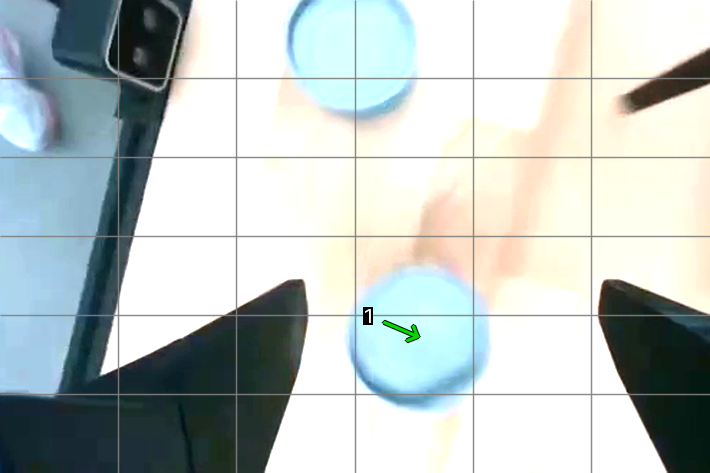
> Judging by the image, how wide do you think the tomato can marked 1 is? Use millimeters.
64
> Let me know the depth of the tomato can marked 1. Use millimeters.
207
